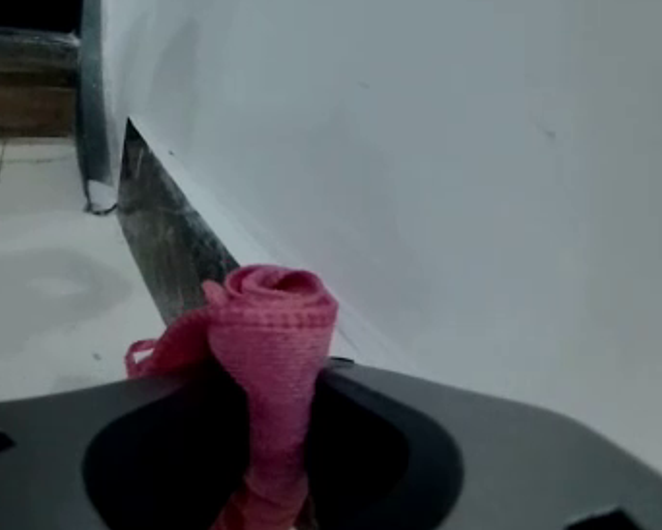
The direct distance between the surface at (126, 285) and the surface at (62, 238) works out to eighty-eight millimetres.
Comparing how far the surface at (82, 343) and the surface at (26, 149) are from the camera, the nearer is the surface at (82, 343).
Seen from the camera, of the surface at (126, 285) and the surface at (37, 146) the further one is the surface at (37, 146).
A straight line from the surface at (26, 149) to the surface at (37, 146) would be twenty-two millimetres long.
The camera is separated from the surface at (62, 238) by two hundred ten millimetres.
